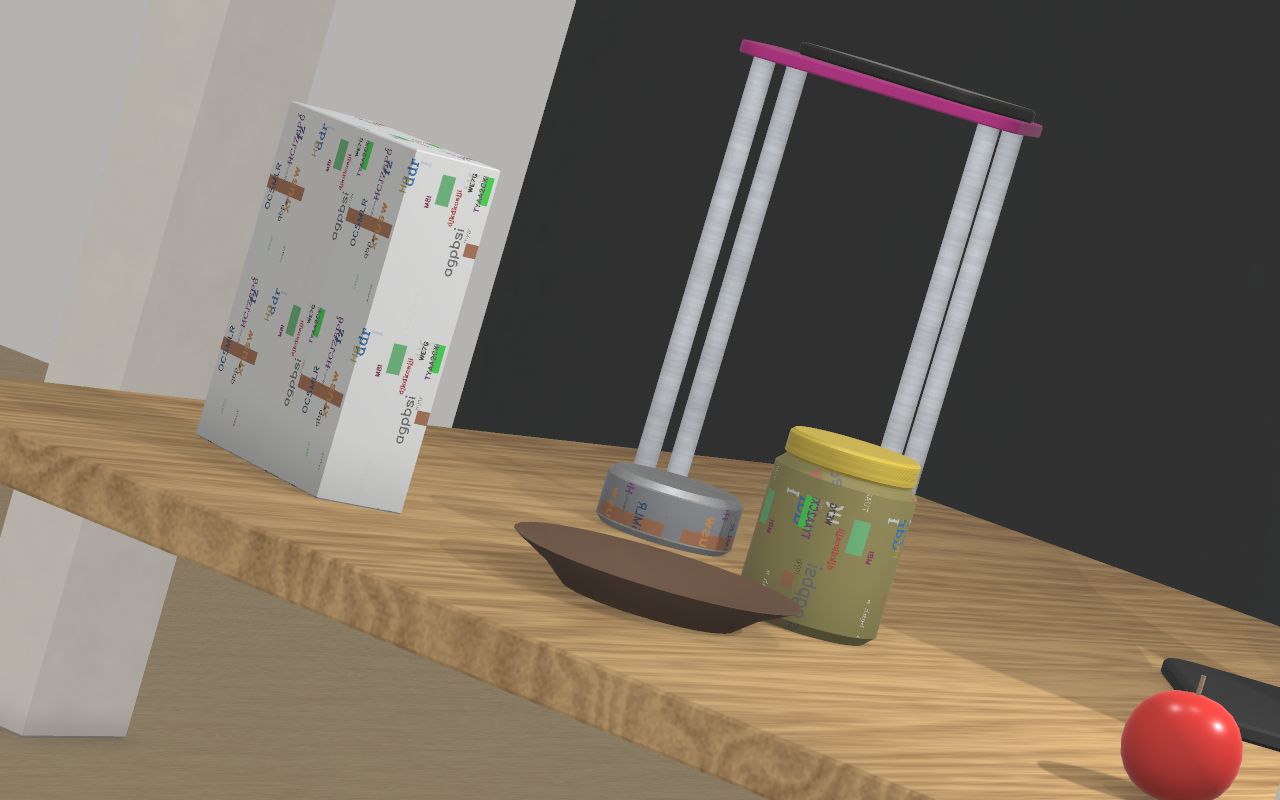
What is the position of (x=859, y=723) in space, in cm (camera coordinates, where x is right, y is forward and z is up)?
(10.9, 225.7, -16.1)

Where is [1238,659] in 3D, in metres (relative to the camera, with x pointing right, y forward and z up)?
(0.393, 2.983, -0.171)

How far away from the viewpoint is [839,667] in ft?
7.957

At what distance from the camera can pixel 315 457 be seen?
97.85 inches

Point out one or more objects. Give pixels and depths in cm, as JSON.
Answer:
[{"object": "can", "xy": [669, 509], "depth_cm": 269.9}, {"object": "jar", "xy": [833, 533], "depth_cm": 249.4}]

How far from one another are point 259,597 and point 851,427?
937 mm

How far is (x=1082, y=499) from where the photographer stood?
6.334 meters

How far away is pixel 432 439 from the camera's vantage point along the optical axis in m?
2.888

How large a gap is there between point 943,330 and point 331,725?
116.91 inches

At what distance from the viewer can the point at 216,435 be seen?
8.432 ft

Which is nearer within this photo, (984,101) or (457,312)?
(457,312)

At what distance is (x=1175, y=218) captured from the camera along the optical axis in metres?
6.282

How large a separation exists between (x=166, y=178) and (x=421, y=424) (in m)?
2.622

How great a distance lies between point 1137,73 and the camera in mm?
6408

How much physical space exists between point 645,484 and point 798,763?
582 millimetres

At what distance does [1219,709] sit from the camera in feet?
7.487

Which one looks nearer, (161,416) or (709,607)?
(709,607)

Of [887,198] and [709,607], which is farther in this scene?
[887,198]
